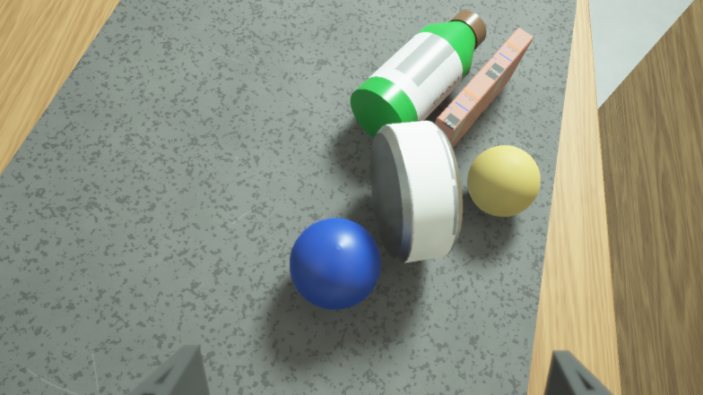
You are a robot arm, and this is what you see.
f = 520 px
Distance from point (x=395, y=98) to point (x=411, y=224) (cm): 10.3 cm
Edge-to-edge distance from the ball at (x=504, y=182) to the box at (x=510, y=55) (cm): 2.0 cm
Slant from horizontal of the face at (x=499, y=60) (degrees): 0 deg
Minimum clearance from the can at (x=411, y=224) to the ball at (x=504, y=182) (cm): 2.9 cm
